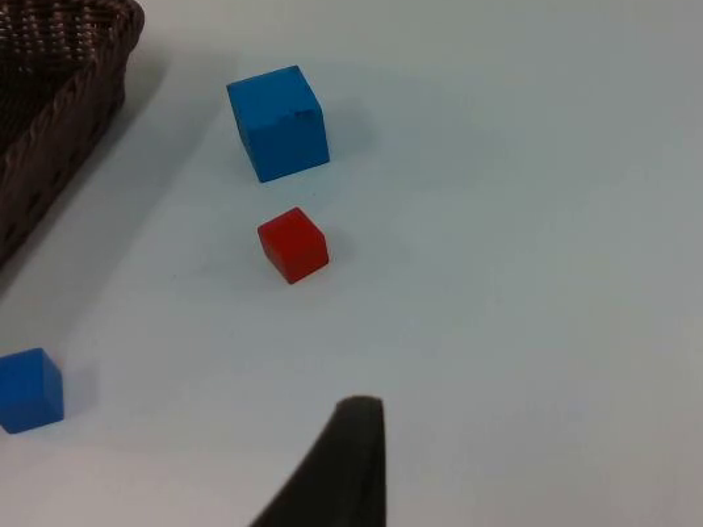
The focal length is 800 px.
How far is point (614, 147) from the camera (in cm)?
54.6
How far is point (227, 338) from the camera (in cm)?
45.4
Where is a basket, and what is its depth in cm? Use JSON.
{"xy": [66, 93], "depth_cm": 47.8}
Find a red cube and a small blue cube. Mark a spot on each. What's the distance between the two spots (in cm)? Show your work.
Red cube: pixel (292, 243), depth ≈ 46.4 cm
Small blue cube: pixel (29, 389), depth ≈ 40.2 cm
Difference across the image ≈ 14.0 cm
Depth difference = 46.4 - 40.2 = 6.2 cm
Total distance = √(difference across the image² + depth difference²) = √(14.0² + 6.2²) = 15.3 cm
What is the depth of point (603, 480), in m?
0.394
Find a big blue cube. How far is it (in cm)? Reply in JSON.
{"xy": [277, 124], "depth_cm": 49.8}
